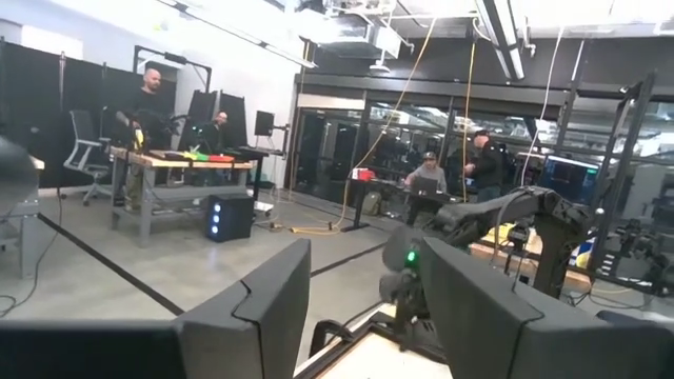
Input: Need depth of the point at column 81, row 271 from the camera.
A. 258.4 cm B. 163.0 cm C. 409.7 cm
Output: A. 258.4 cm
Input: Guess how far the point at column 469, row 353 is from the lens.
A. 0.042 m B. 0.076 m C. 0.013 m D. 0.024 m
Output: B. 0.076 m
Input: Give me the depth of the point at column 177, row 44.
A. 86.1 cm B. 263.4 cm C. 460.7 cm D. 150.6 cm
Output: C. 460.7 cm
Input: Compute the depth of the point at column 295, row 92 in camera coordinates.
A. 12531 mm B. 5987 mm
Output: B. 5987 mm
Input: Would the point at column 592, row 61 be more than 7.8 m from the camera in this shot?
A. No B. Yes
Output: A. No
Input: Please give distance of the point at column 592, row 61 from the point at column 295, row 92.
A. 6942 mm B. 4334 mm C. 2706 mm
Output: B. 4334 mm
